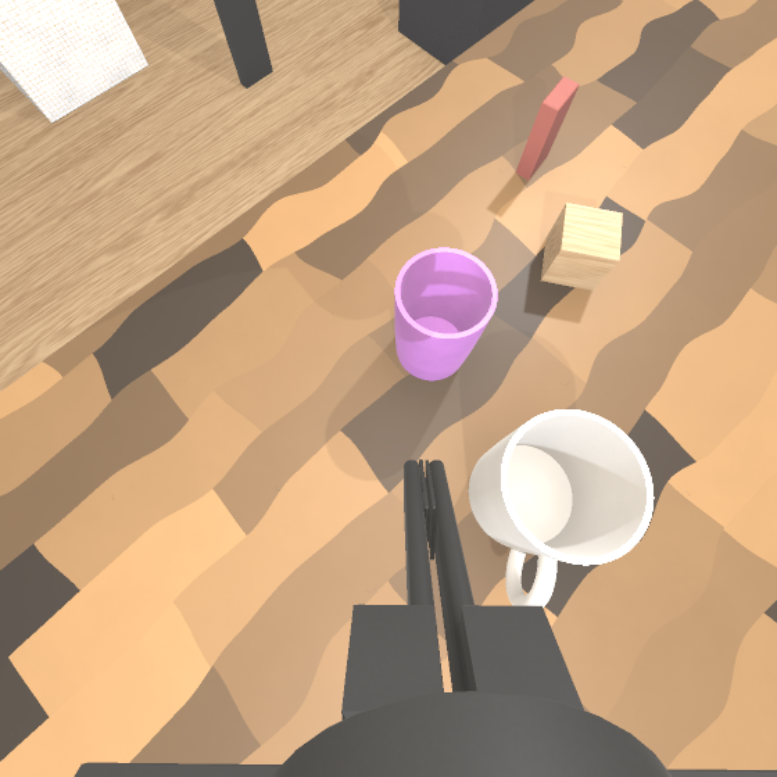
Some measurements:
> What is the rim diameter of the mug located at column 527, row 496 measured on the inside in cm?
~7.5 centimeters.
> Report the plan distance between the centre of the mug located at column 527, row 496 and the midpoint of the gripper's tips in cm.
~9.0 centimeters.
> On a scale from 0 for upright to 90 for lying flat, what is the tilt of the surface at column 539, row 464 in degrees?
~90°.
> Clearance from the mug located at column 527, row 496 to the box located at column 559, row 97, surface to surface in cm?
~25.4 centimeters.
